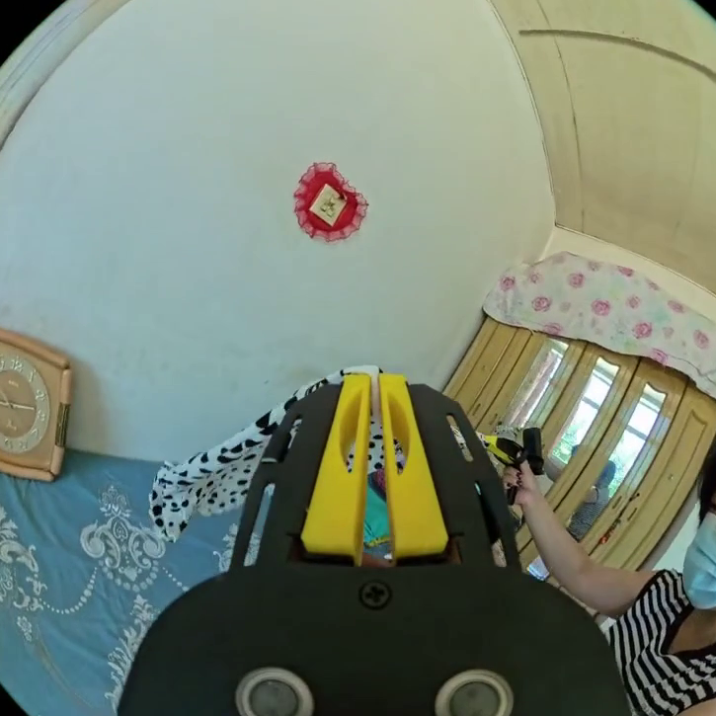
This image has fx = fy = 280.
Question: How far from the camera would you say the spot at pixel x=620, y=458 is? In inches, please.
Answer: about 37.4 inches

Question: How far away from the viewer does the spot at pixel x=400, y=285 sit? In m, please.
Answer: about 1.073 meters

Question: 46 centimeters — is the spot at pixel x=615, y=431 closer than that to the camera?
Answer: no

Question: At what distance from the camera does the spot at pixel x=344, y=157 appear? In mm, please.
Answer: about 705 millimeters

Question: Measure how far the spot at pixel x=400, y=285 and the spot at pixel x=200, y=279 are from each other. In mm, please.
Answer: about 721 millimeters

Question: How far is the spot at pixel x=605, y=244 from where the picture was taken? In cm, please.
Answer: about 162.3 centimeters

